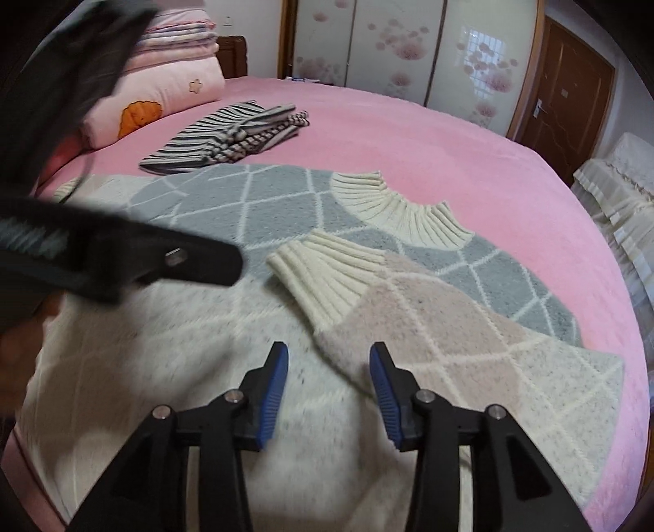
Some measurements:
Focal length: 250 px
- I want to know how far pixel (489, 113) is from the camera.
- about 1280 mm
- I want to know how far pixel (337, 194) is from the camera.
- about 260 mm
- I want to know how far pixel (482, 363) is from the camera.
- about 143 mm
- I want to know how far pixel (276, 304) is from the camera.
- about 168 mm
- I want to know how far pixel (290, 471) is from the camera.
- about 101 mm
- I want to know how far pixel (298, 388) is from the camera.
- about 131 mm
